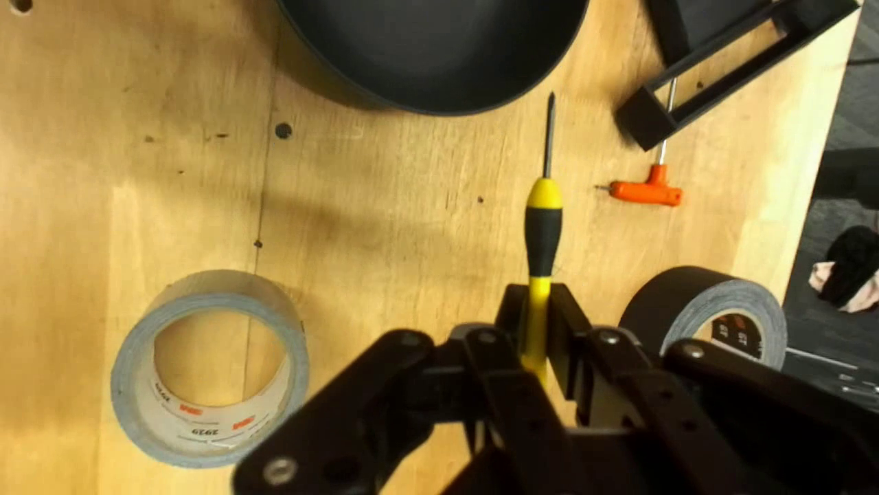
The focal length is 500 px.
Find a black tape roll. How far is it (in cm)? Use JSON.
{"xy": [676, 303], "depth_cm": 37.1}
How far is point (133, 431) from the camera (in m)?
0.255
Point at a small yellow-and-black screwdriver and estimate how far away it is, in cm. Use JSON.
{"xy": [542, 237], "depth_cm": 15.6}
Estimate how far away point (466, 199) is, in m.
0.343
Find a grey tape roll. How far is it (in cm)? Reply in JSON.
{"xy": [130, 364], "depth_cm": 24.9}
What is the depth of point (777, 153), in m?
0.426
